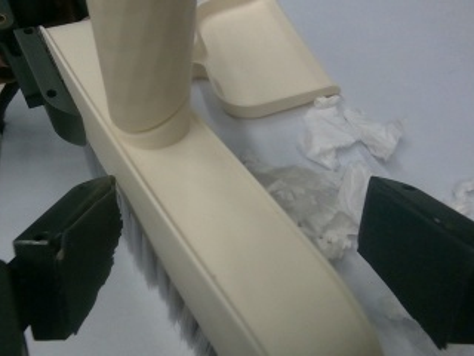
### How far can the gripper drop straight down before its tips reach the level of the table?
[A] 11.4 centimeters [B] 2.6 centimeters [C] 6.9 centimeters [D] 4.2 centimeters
A

